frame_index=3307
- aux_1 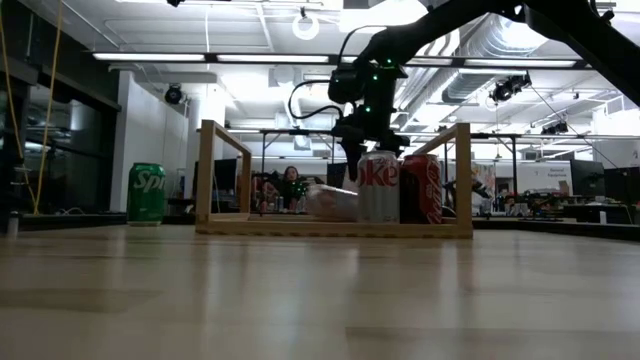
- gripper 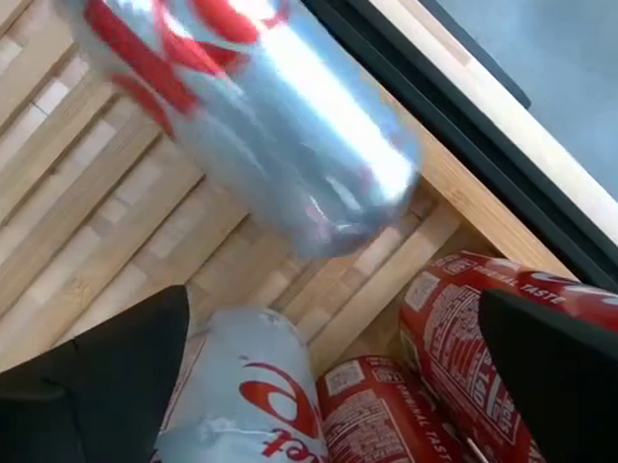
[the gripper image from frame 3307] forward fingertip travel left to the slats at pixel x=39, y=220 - 8.4 centimetres
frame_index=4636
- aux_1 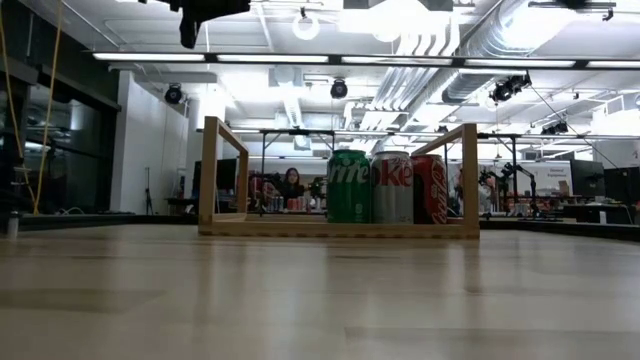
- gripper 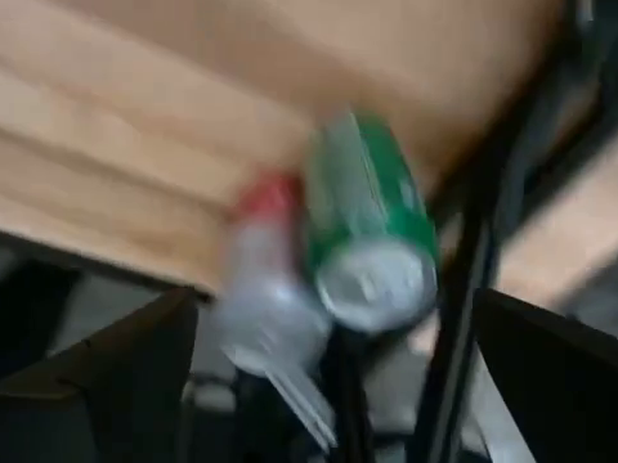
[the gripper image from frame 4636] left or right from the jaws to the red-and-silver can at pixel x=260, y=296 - left
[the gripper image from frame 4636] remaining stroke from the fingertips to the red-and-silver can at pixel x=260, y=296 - 9.8 centimetres
